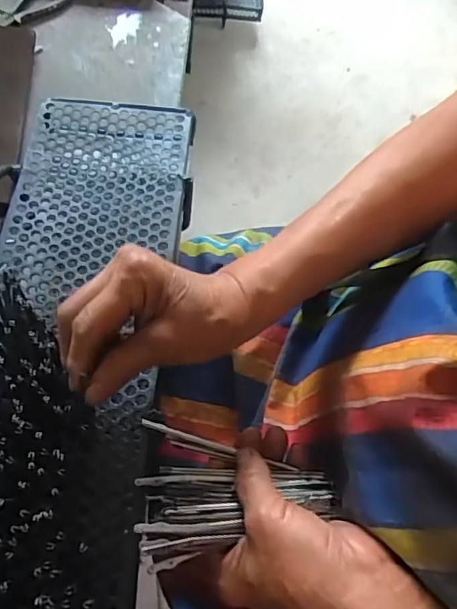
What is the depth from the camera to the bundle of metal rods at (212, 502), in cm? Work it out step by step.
Opposite edges: (134, 483), (331, 483)
Physical size across the view ≈ 12.0 cm
Size in pixels = 331 - 134 = 197 px
Focal length ≈ 540 px
Distance from the camera = focal length * physical size / size in pixels = 540 * 12.0 / 197 = 32.9 cm
